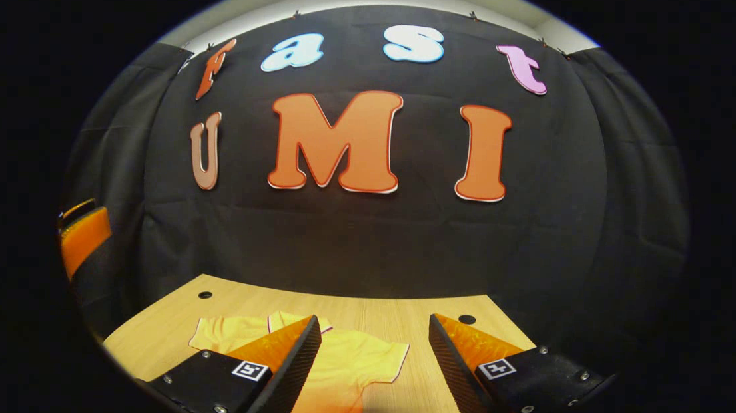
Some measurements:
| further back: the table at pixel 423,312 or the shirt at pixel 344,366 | the table |
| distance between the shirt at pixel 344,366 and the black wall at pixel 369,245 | 35.7 cm |
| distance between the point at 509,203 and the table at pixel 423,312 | 42.8 cm |
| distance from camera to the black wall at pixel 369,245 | 57.0 cm |
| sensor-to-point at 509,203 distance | 51.9 cm |
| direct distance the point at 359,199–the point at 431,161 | 21.2 cm |
